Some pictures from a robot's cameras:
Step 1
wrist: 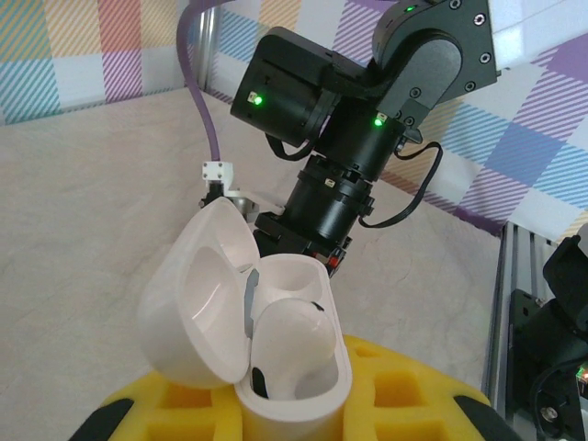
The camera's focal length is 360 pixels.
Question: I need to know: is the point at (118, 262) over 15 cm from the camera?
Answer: Yes.

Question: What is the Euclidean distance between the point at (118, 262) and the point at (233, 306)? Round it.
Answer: 35 cm.

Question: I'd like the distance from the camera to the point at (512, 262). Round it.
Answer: 57 cm.

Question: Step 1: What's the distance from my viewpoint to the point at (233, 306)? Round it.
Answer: 7 cm.

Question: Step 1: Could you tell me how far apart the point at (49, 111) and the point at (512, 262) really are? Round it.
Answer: 79 cm.

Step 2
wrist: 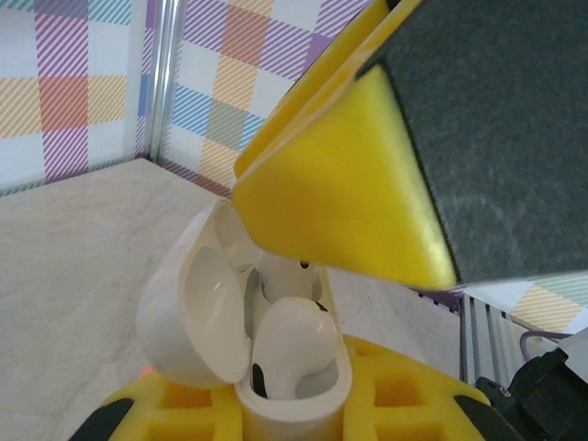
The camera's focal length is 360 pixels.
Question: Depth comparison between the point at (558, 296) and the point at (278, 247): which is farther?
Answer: The point at (558, 296).

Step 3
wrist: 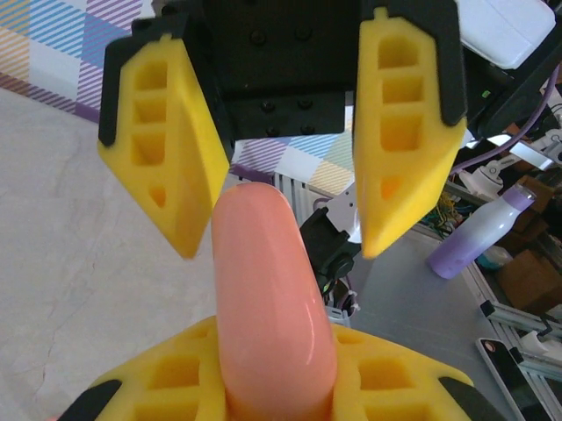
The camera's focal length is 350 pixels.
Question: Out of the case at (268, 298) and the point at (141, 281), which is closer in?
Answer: The case at (268, 298).

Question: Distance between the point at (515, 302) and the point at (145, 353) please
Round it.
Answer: 124 cm.

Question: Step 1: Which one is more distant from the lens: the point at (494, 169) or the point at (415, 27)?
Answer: The point at (494, 169).

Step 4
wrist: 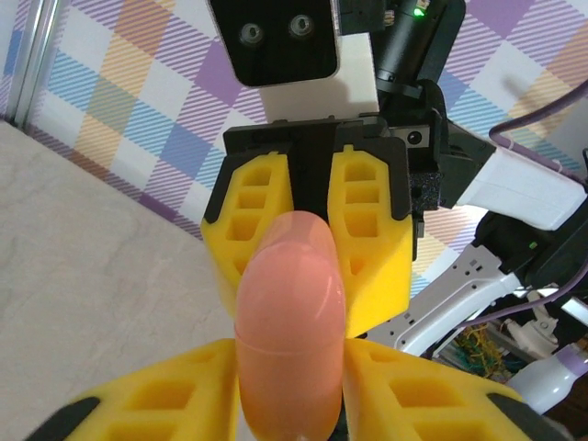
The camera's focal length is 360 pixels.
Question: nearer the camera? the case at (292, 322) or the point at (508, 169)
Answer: The case at (292, 322).

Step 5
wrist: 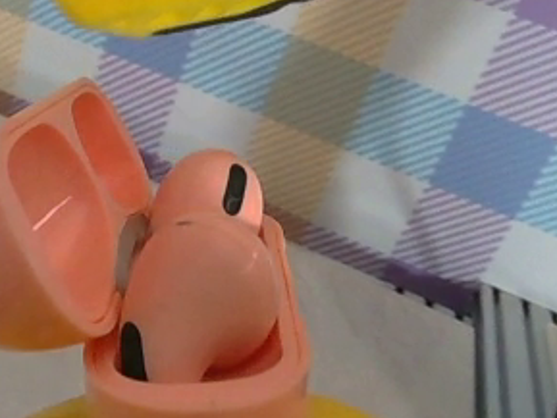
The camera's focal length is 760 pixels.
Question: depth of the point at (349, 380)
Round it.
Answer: 58 cm.

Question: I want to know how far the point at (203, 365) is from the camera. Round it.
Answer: 7 cm.

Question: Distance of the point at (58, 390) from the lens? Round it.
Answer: 47 cm.

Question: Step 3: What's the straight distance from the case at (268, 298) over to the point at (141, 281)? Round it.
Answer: 44 cm.

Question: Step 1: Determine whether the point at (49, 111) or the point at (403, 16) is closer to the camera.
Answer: The point at (403, 16).

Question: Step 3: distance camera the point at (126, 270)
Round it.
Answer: 46 cm.

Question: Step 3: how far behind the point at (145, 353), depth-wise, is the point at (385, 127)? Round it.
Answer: 2 cm.

